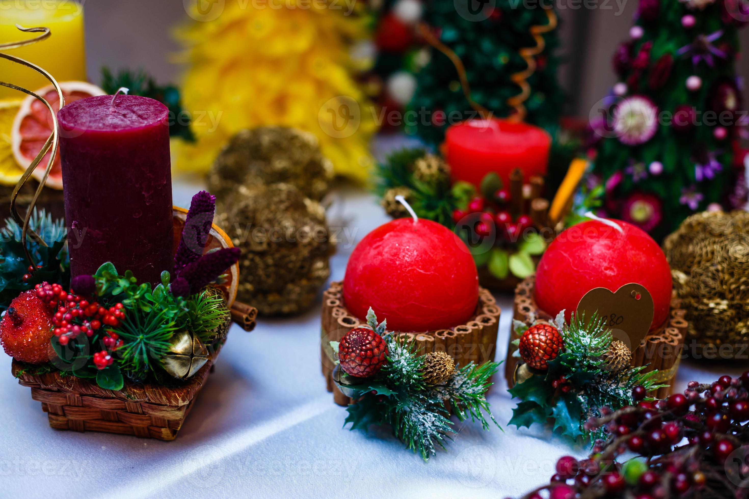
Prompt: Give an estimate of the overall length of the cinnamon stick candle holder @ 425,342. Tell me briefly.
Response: Around 104 millimetres, longest side.

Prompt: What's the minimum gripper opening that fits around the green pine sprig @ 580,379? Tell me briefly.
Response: About 77 millimetres.

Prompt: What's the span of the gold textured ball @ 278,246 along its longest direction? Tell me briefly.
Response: around 91 millimetres

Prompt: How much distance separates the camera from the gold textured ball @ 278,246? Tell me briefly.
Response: Around 697 millimetres.

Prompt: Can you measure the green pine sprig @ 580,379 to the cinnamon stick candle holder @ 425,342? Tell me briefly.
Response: 89 millimetres or so.

